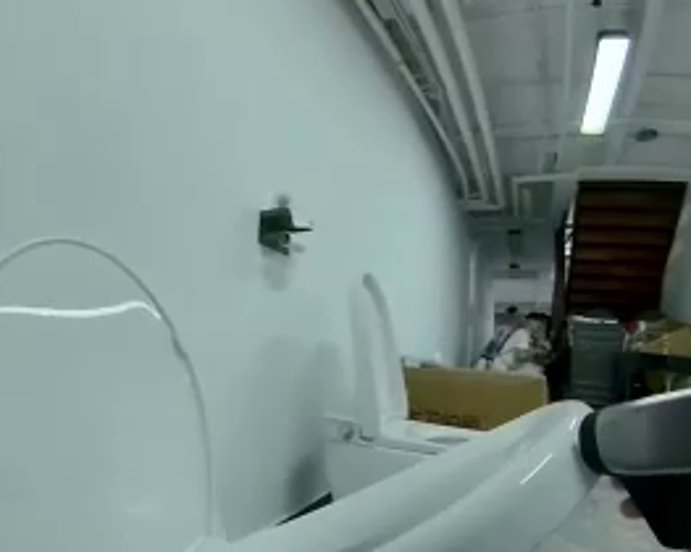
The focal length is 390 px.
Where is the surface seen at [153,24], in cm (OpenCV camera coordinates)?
(-45.3, -68.0, 91.5)

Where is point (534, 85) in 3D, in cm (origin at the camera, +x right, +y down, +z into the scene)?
(167.1, -168.9, 343.7)

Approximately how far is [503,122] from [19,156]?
4280 millimetres

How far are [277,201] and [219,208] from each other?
0.995 feet

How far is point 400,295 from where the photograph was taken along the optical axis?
100.52 inches

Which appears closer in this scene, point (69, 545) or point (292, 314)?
point (69, 545)

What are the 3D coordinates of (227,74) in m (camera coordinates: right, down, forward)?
(-0.333, -0.631, 1.170)

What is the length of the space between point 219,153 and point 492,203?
15.729 ft

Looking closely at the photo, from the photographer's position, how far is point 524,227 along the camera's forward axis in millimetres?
6231

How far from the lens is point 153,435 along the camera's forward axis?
1.421 feet

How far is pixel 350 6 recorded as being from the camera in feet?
7.550

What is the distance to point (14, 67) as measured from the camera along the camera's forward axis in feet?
1.891

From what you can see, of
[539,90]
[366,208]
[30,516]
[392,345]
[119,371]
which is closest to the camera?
[30,516]

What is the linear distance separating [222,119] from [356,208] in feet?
3.141

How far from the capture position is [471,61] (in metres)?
2.737

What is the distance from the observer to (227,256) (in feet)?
3.569

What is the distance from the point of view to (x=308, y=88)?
1662 millimetres

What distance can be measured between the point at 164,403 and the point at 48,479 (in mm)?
180

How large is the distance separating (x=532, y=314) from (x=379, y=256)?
4477 millimetres

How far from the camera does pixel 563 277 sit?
5.917 m

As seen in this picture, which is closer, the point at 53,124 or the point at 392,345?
the point at 53,124

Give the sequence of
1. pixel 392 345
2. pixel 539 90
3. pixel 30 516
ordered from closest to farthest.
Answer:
pixel 30 516
pixel 392 345
pixel 539 90

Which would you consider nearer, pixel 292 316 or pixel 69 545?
pixel 69 545
